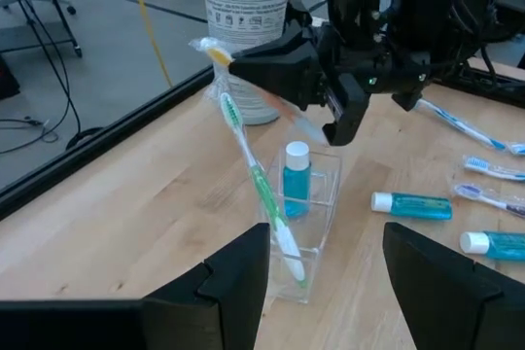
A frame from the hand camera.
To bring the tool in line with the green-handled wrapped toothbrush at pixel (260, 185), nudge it left.
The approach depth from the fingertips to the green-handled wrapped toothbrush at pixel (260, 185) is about 5.9 inches.
